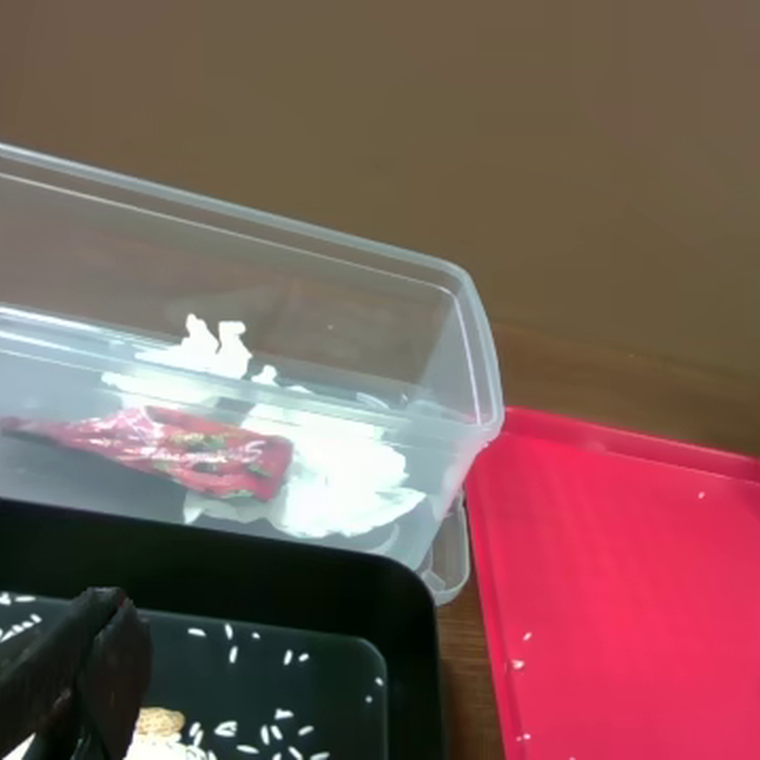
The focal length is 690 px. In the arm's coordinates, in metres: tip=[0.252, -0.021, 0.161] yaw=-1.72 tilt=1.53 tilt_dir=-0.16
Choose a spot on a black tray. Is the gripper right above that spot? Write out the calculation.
Black tray: pixel (328, 602)
Going straight down, the gripper lands: below the picture
Error right in the picture: about -0.015 m
Error up in the picture: about 0.140 m
Picture right, in the arm's axes = (cos(yaw), sin(yaw)) = (cos(-1.72), sin(-1.72)) = (-0.149, -0.989)
Picture up, in the arm's axes = (-sin(yaw), cos(yaw)) = (0.989, -0.149)
Move = error right * picture right + error up * picture up = -0.015 * (-0.149, -0.989) + 0.140 * (0.989, -0.149) = (0.141, -0.006) m
New position = tip + move = (0.252, -0.021) + (0.141, -0.006) = (0.393, -0.027) m
Distance to move = sqrt(0.141^2 + (-0.006)^2) = 0.141 m
Lined up (within 0.02 m)? 0.141 >= 0.02, so no
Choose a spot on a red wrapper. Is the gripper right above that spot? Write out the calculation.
Red wrapper: pixel (224, 461)
Going straight down, the gripper lands: below the picture
Error right in the picture: about -0.071 m
Error up in the picture: about 0.157 m
Picture right, in the arm's axes = (cos(yaw), sin(yaw)) = (cos(-1.72), sin(-1.72)) = (-0.149, -0.989)
Picture up, in the arm's axes = (-sin(yaw), cos(yaw)) = (0.989, -0.149)
Move = error right * picture right + error up * picture up = -0.071 * (-0.149, -0.989) + 0.157 * (0.989, -0.149) = (0.166, 0.047) m
New position = tip + move = (0.252, -0.021) + (0.166, 0.047) = (0.418, 0.026) m
Distance to move = sqrt(0.166^2 + 0.047^2) = 0.173 m
Lined up (within 0.02 m)? 0.173 >= 0.02, so no
